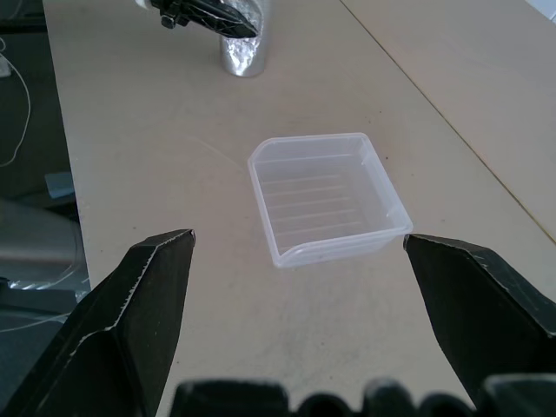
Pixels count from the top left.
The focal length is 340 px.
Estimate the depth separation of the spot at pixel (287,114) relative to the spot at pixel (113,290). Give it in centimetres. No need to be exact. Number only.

29

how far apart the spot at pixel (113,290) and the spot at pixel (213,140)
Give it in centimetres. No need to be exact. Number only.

27

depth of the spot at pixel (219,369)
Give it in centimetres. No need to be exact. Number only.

22

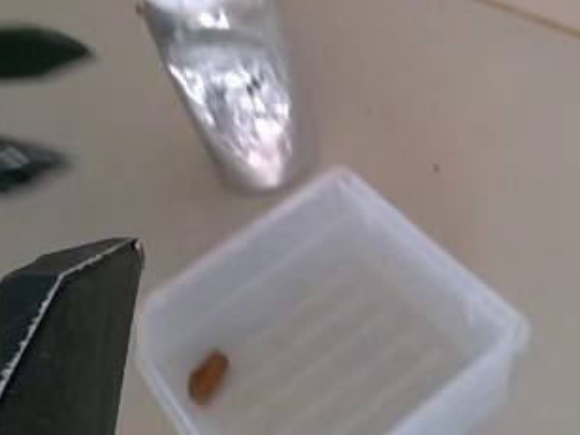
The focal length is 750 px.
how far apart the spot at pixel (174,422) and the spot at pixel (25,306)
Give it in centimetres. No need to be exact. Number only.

22

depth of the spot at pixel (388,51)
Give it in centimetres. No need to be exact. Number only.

38

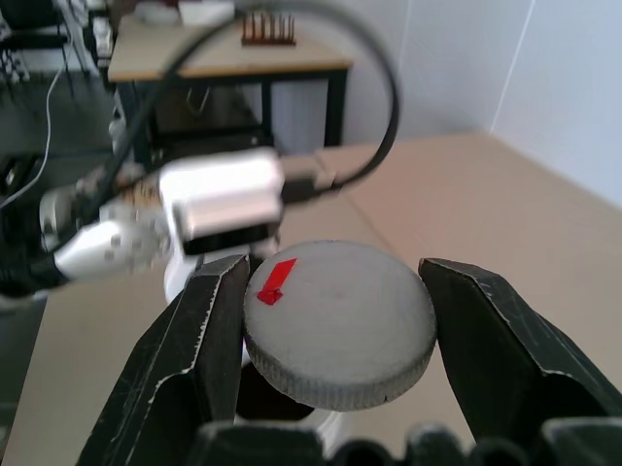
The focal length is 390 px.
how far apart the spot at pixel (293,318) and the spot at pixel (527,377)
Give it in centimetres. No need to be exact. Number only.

5

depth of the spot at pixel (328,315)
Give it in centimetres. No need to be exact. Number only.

9

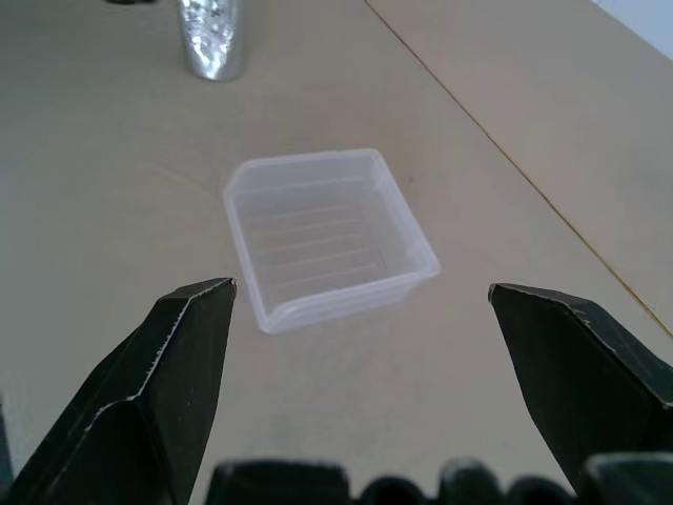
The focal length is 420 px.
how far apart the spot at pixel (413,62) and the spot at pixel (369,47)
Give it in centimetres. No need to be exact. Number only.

5

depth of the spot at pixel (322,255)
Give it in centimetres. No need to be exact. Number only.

27

